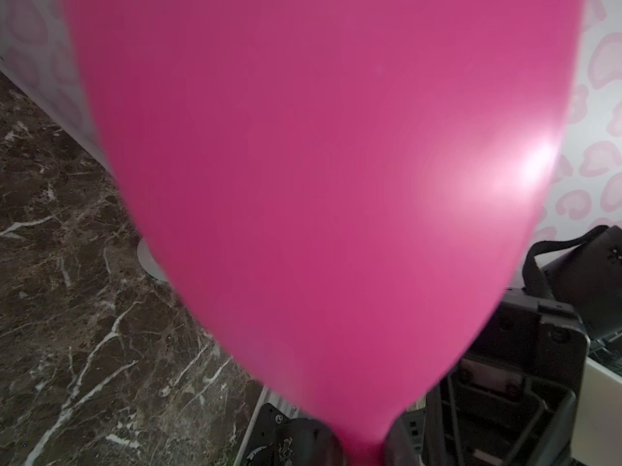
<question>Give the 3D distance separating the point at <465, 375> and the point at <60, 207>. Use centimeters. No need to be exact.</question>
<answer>Roughly 59 centimeters</answer>
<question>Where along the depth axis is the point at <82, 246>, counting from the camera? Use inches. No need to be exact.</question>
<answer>Roughly 21 inches</answer>
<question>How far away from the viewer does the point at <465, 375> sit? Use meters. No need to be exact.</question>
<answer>Roughly 0.15 meters</answer>
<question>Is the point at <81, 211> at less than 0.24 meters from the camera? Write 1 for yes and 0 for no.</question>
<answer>0</answer>
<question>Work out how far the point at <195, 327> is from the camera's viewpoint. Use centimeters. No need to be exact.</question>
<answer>Roughly 58 centimeters</answer>
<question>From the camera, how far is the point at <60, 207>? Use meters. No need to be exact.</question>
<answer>Roughly 0.53 meters</answer>
